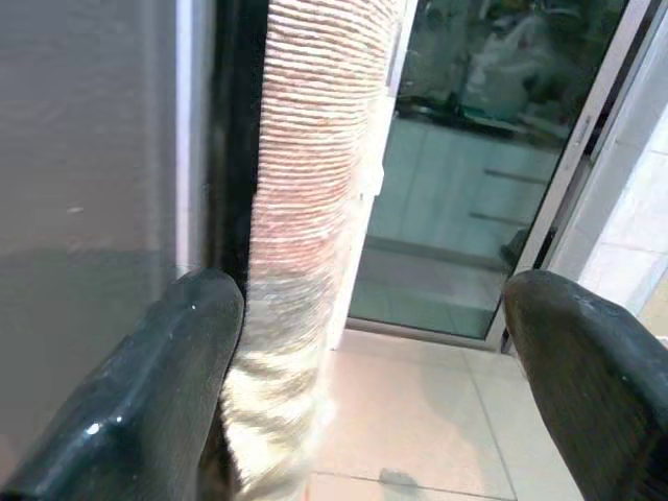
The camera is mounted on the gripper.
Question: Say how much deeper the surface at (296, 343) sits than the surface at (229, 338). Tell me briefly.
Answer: The surface at (296, 343) is 4.0 centimeters farther back.

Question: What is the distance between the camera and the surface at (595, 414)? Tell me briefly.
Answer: Roughly 6.8 centimeters from the viewpoint.

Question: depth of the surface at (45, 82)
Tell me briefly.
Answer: About 9.0 centimeters.

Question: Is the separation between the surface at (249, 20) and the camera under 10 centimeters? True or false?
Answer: True

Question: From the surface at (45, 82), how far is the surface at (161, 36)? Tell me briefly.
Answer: approx 2.6 centimeters

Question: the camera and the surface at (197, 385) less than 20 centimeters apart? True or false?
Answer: True

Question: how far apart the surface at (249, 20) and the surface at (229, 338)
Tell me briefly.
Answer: approx 6.6 centimeters

